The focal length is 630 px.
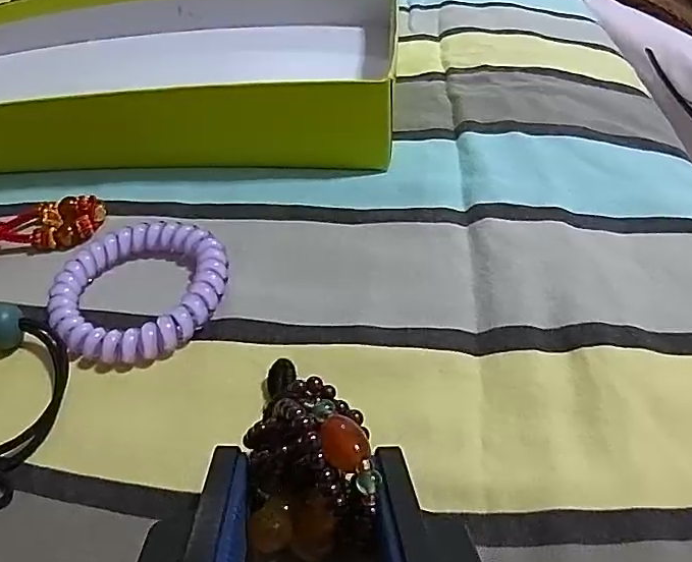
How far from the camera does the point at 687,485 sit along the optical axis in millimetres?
122

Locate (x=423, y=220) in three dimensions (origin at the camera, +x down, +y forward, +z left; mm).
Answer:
(-19, 195, -24)

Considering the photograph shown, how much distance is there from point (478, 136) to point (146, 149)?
4.80 inches

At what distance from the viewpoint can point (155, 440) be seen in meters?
0.14

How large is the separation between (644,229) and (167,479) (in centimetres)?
16.0

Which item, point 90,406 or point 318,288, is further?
point 318,288

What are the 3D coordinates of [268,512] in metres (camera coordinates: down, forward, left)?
(0.044, 0.113, 0.014)

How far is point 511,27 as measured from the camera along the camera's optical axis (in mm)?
309

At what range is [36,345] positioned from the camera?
160 millimetres

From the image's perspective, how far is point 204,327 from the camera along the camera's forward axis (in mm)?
164

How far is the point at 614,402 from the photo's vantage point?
0.459ft

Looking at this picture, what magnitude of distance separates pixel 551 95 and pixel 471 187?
8.2 centimetres

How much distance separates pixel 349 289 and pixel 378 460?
0.07 metres

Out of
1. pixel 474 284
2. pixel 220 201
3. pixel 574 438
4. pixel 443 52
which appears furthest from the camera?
pixel 443 52

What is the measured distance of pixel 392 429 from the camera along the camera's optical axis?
0.457 feet

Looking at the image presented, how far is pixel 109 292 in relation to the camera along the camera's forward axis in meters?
0.17

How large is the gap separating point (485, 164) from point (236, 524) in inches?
6.21

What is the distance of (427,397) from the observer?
14.5 cm

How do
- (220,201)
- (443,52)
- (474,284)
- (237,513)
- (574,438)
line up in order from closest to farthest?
(237,513) → (574,438) → (474,284) → (220,201) → (443,52)

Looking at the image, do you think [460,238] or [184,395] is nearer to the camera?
[184,395]

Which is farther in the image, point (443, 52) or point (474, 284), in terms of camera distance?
point (443, 52)

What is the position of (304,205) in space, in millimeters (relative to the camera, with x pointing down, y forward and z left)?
(-25, 202, 13)

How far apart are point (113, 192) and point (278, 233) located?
2.66 inches
